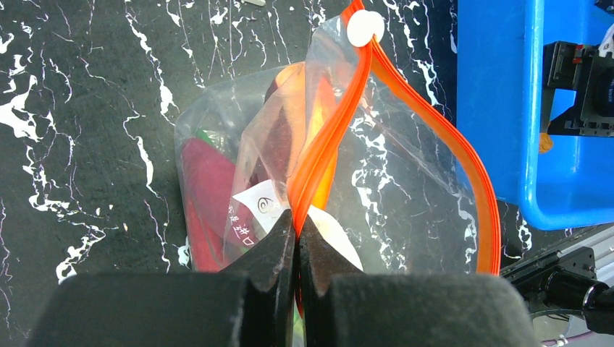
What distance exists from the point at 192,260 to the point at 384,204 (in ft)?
0.774

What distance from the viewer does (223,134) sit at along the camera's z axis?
1.040 feet

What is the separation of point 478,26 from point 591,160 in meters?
0.306

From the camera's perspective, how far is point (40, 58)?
27.7cm

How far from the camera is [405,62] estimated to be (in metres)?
0.394

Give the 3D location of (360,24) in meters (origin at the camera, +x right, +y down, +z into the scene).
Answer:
(0.027, -0.069, 0.141)

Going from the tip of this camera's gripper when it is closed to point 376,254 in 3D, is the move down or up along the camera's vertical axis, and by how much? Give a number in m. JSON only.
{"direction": "down", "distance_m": 0.080}

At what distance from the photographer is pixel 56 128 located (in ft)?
0.931

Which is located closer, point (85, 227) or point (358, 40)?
point (358, 40)

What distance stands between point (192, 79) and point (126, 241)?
0.573 feet

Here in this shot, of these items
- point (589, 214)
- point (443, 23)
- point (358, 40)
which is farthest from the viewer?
point (443, 23)

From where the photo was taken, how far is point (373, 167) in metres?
0.390

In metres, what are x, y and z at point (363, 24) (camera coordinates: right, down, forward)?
(0.028, -0.068, 0.140)

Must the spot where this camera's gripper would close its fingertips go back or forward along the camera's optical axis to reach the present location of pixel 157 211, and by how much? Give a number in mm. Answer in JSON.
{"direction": "forward", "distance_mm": 167}

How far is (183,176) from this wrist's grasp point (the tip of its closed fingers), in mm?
206

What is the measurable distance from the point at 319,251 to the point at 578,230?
2.077 feet

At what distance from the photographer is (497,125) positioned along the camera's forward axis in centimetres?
34.5

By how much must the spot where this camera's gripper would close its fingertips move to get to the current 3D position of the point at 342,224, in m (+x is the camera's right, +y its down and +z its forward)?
(0.052, 0.040, 0.232)

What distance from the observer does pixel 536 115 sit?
0.981ft

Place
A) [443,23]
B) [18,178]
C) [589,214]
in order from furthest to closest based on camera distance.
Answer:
[443,23] → [589,214] → [18,178]

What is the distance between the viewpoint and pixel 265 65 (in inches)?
13.38

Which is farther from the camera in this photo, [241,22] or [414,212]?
[414,212]

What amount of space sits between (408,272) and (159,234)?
313 millimetres

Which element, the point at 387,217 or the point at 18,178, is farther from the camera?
the point at 387,217

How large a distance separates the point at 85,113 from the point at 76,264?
0.476ft

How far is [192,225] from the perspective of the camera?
318 millimetres

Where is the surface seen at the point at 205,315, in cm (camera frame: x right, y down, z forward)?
(-1.0, 1.4, 3.2)
